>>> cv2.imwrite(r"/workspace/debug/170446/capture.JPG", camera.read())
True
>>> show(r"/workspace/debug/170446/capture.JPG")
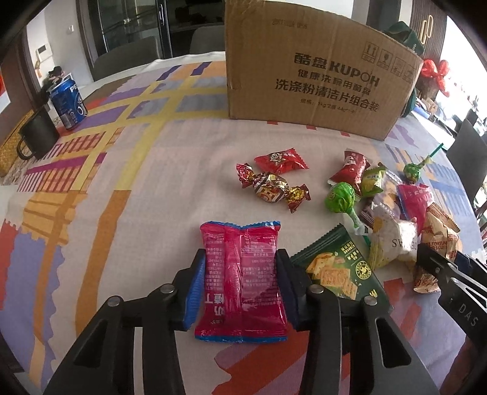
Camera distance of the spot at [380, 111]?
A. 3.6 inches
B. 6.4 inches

B. 6.4 inches

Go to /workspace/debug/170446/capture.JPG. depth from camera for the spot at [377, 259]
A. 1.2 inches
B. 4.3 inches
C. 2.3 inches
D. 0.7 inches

B. 4.3 inches

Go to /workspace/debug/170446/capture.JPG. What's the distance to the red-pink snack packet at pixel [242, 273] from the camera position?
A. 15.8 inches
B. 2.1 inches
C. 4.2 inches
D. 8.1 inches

C. 4.2 inches

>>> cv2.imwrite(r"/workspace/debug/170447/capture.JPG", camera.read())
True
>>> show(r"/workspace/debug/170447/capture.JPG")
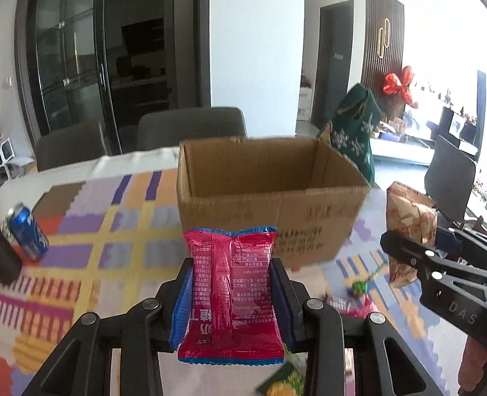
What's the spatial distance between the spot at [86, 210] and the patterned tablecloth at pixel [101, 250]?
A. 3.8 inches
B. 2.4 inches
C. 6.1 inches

C. 6.1 inches

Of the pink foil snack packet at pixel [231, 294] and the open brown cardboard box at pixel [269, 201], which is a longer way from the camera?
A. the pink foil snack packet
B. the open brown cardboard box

B. the open brown cardboard box

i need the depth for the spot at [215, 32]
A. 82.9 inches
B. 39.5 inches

B. 39.5 inches

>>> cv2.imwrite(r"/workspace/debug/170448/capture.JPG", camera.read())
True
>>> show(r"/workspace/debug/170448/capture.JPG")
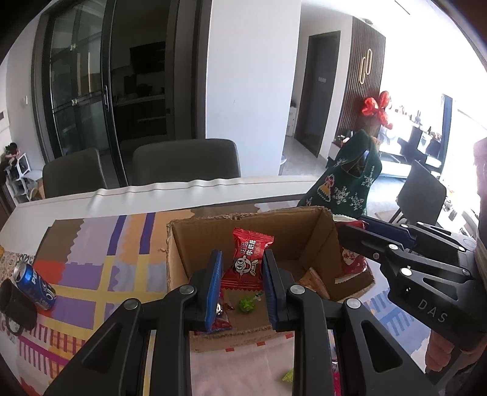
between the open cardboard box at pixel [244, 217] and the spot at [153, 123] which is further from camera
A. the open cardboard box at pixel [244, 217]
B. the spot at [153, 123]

B. the spot at [153, 123]

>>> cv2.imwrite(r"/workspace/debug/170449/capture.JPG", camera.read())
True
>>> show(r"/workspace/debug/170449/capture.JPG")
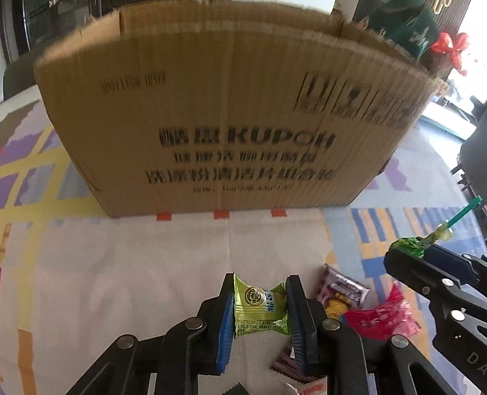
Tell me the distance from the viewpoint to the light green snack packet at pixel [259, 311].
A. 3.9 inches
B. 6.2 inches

A. 3.9 inches

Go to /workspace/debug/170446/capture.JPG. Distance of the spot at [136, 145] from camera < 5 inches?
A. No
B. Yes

A. No

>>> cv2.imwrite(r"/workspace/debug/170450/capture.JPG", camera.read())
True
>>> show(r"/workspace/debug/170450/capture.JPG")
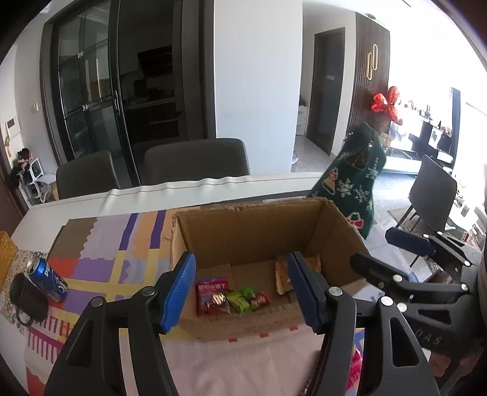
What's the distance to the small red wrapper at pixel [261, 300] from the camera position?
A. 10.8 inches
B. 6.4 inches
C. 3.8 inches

A. 10.8 inches

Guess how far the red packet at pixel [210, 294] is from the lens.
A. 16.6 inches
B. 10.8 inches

B. 10.8 inches

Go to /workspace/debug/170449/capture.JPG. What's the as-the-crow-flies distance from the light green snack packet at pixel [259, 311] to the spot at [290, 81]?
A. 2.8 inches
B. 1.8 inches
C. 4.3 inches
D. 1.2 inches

C. 4.3 inches

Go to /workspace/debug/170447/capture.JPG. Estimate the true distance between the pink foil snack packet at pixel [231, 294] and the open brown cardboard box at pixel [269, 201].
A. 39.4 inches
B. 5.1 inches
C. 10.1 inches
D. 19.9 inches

B. 5.1 inches

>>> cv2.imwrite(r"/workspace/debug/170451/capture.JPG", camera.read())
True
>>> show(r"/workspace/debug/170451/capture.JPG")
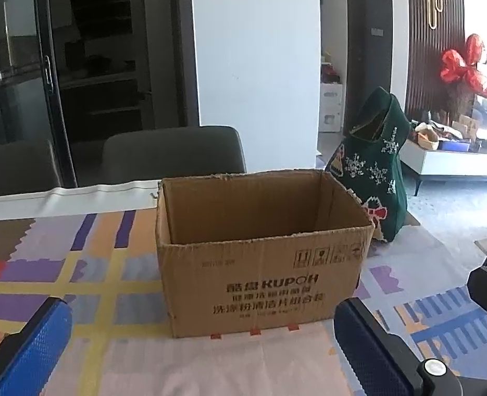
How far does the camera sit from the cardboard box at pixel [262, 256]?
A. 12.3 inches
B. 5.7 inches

A. 12.3 inches

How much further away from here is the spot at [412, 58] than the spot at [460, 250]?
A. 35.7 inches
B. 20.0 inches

B. 20.0 inches

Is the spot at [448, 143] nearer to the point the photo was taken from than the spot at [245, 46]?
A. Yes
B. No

B. No

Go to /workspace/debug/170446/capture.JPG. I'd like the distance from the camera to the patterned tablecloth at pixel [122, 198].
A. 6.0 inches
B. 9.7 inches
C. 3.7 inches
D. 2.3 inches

A. 6.0 inches

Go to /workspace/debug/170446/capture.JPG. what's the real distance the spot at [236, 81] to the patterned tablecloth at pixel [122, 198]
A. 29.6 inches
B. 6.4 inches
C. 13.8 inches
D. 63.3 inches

B. 6.4 inches

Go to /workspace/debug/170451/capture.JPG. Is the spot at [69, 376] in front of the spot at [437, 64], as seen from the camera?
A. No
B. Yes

B. Yes

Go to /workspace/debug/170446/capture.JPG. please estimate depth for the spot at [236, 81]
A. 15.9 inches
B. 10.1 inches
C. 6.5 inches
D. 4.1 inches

C. 6.5 inches

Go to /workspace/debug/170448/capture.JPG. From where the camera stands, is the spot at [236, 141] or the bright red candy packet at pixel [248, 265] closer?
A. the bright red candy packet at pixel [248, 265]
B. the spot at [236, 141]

A. the bright red candy packet at pixel [248, 265]

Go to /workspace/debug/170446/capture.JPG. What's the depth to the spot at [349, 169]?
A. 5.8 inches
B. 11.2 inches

A. 5.8 inches

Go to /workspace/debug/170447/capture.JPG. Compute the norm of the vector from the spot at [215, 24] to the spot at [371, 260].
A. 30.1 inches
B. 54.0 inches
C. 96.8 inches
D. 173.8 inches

B. 54.0 inches

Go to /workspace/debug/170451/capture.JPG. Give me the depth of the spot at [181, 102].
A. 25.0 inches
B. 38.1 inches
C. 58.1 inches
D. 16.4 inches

C. 58.1 inches

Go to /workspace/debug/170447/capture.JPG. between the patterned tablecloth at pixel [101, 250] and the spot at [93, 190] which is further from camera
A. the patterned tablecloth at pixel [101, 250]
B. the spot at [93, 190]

B. the spot at [93, 190]

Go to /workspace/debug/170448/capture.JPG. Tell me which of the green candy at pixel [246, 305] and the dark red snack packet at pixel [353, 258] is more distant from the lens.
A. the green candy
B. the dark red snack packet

A. the green candy

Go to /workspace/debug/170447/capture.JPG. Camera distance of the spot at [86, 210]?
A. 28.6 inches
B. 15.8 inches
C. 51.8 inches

B. 15.8 inches

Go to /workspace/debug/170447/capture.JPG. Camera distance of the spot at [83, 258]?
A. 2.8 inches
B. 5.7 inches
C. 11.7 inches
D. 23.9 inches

C. 11.7 inches

